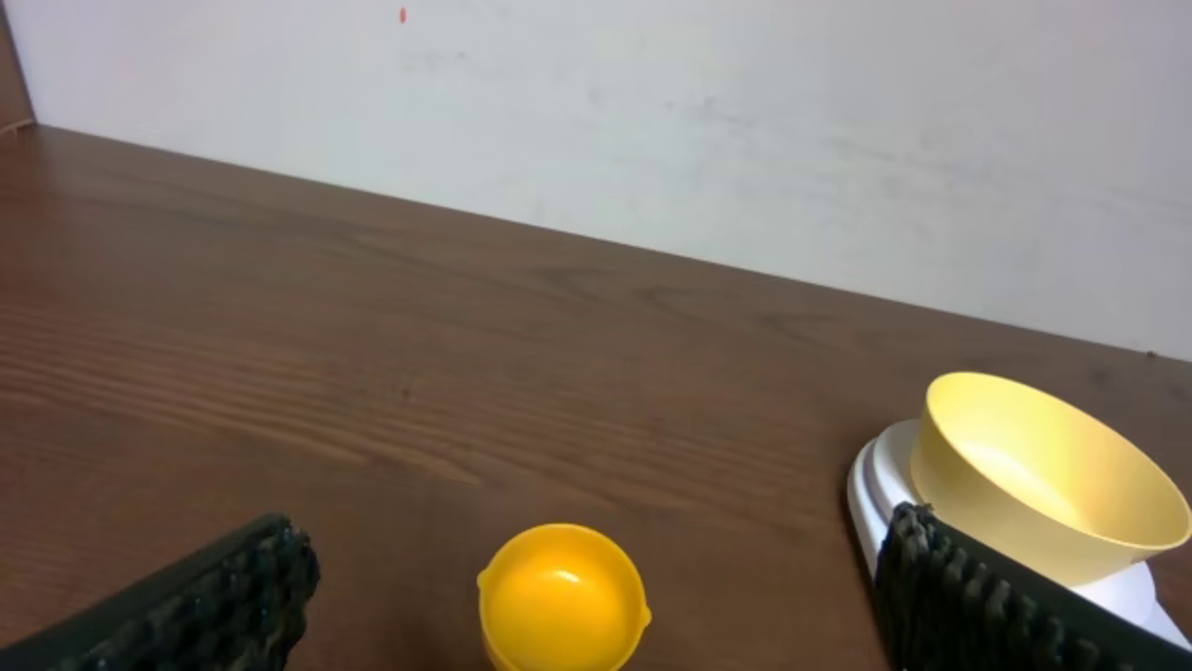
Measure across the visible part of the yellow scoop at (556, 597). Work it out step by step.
Real size ≈ 6.4 cm
Edge pixels: (481, 597), (643, 597)
Apparent size = 643 − 481 = 162 px
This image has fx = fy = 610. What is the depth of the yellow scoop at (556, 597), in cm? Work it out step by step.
Depth = focal length × real size / apparent size = 610 × 6.4 / 162 = 24.1 cm
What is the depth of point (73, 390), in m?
0.311
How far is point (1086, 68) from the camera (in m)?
0.516
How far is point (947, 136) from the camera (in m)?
0.550
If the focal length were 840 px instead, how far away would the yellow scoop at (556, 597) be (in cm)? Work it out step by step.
Depth = focal length × real size / apparent size = 840 × 6.4 / 162 = 33.2 cm
